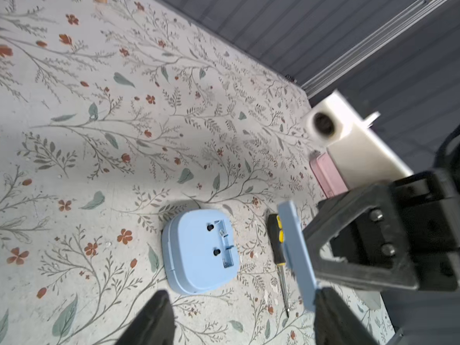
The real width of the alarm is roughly 0.093 m.
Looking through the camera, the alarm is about 0.304 m away.
